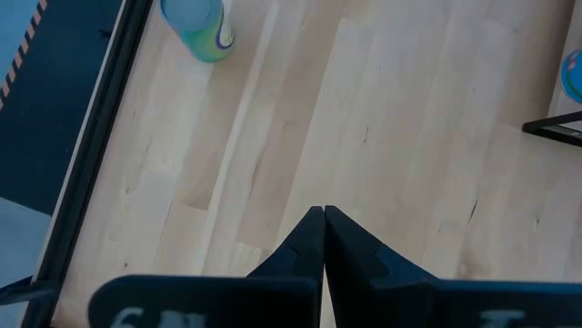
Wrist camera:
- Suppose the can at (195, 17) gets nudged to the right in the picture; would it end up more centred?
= yes
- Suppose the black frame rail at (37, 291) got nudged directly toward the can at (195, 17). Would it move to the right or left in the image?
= right
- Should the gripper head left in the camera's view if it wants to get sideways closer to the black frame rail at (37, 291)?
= yes
